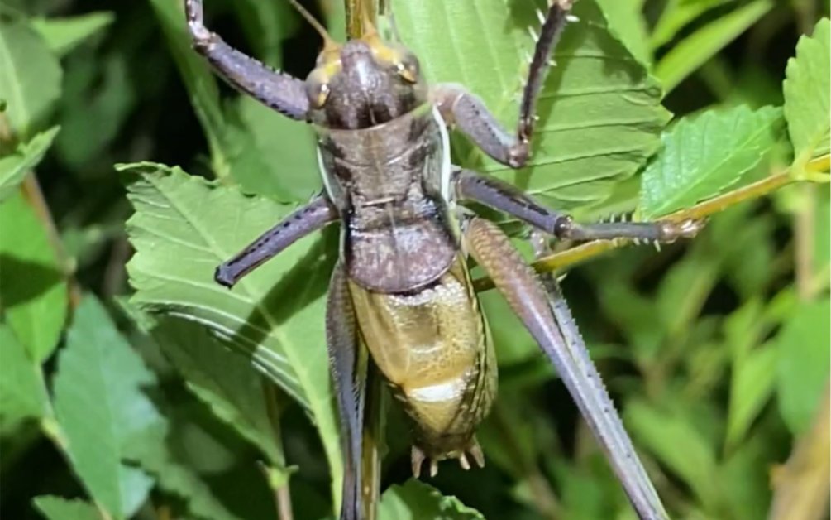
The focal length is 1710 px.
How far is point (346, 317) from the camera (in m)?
0.122
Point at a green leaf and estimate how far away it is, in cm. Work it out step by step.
Location: (255, 303)
Edges: (131, 166), (340, 490)
Span in pixels = √((340 − 131)² + (490 − 166)²) = 386 px
Real span ≈ 2.7 cm
Depth = focal length × real span / span in pixels = 1710 × 2.7 / 386 = 12.0 cm
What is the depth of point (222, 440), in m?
0.138
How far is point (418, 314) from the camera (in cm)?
12.2
